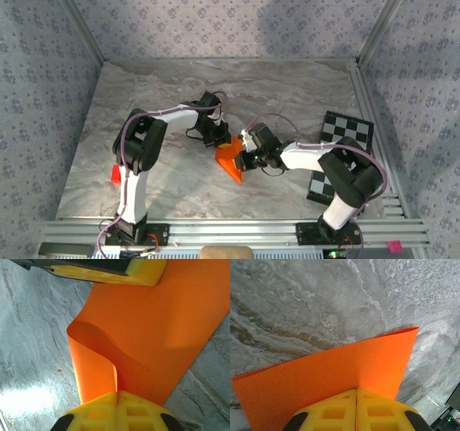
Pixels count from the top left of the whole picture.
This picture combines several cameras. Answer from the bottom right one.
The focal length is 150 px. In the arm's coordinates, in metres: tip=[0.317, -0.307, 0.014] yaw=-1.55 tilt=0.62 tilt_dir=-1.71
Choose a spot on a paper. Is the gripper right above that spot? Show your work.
Paper: at (328, 371)
Spot straight below the gripper: (354, 395)
Offset right in the image ≈ -0.015 m
Offset up in the image ≈ 0.031 m
Image right, in the arm's axes = (cos(yaw), sin(yaw)) = (cos(-1.55), sin(-1.55)) = (0.021, -1.000)
Image up, in the arm's axes = (-sin(yaw), cos(yaw)) = (1.000, 0.021)
Move = offset right × image right + offset up × image up = -0.015 × (0.021, -1.000) + 0.031 × (1.000, 0.021) = (0.031, 0.016) m
New position = tip + move = (0.317, -0.307) + (0.031, 0.016) = (0.348, -0.291) m
Length of the move = √(0.031² + 0.016²) = 0.035 m
Lined up (within 0.02 m)? 0.035 ≥ 0.02, so no
